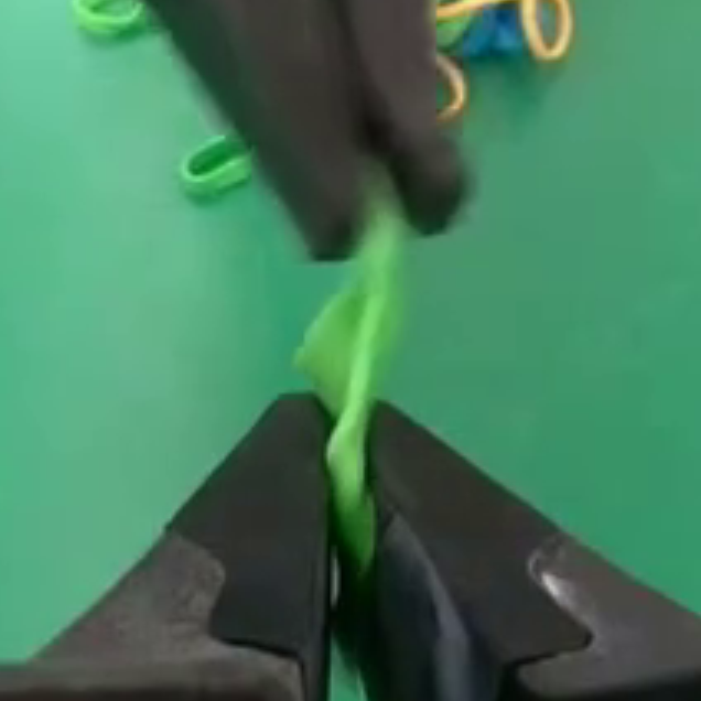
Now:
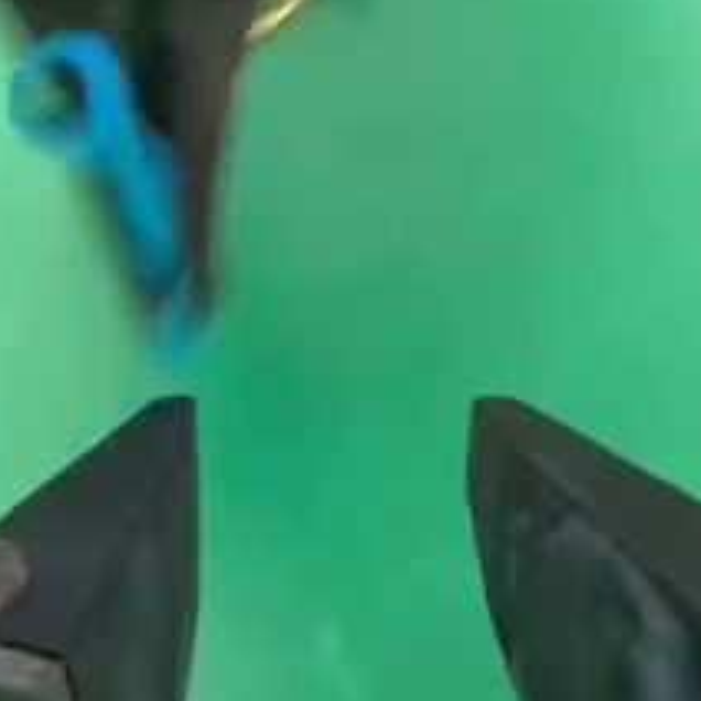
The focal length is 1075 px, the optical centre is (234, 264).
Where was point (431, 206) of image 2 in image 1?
[594, 307]
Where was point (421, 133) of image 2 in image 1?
[587, 235]
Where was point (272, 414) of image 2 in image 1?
hidden
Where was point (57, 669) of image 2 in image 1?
on the gripper
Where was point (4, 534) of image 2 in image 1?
on the gripper
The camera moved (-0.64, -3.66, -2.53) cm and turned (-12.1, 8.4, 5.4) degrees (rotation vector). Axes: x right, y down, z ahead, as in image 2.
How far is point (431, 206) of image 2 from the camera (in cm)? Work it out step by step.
Match in image 1: (594, 307)
Lens distortion: small
Corrected for the turn = (594, 307) rotated by (12.1, -8.4, -5.4) degrees = (422, 54)
Parallax in y = 54 − 206 = -152 px
Pixels from centre = 54 − 264 = -210 px
Depth = (focal length × move down − pixels from centre × move ahead) ÷ parallax = (1075 × (-3.66) − (-210) × (-2.53)) ÷ (-152) = (-3934.5 − 531.3) ÷ (-152) = -4465.8 ÷ (-152) = 29.4 cm
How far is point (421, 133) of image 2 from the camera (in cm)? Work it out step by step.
Match in image 1: (587, 235)
Lens distortion: small
Corrected for the turn = (587, 235) rotated by (12.1, -8.4, -5.4) degrees = (412, -18)
Parallax in y = -18 − 133 = -151 px
Pixels from centre = -18 − 264 = -282 px
Depth = (focal length × move down − pixels from centre × move ahead) ÷ parallax = (1075 × (-3.66) − (-282) × (-2.53)) ÷ (-151) = (-3934.5 − 713.46) ÷ (-151) = -4647.96 ÷ (-151) = 30.8 cm
